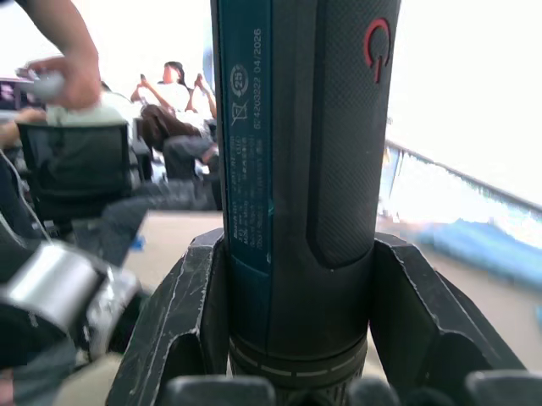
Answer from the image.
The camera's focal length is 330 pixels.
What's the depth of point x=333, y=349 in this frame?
7.7 centimeters.
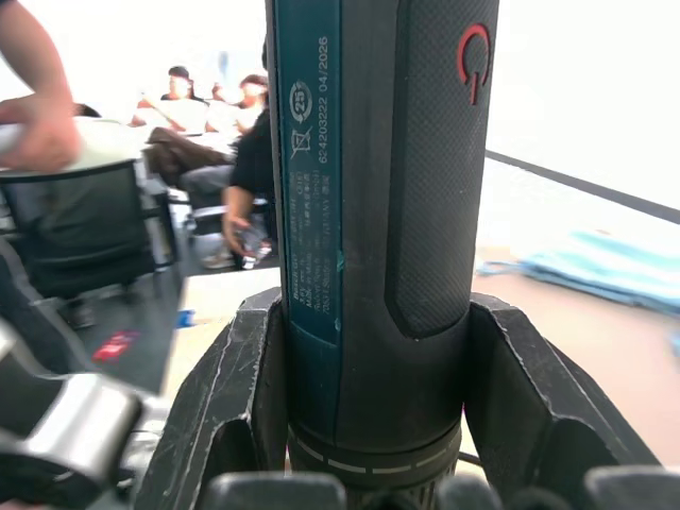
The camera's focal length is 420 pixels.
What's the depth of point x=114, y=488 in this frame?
23.1 centimeters.
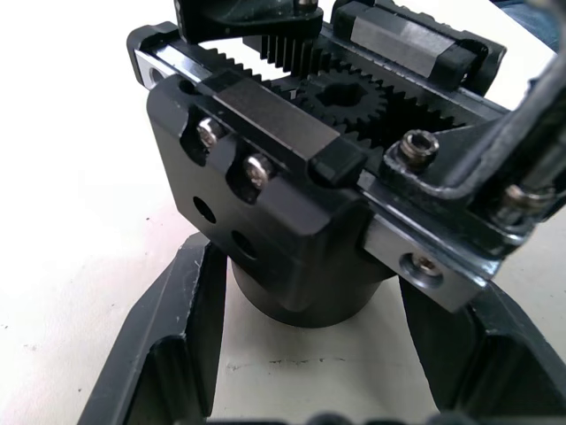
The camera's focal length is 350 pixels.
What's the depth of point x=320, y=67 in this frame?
7.4 centimeters.
